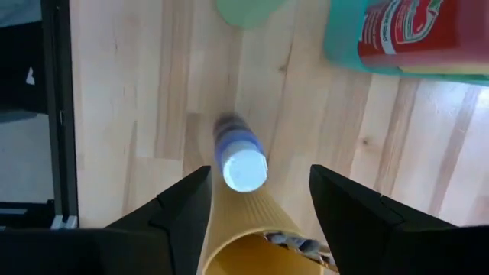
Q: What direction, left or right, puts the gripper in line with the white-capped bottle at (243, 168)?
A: Left.
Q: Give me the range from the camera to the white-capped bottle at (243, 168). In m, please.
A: 0.145 m.
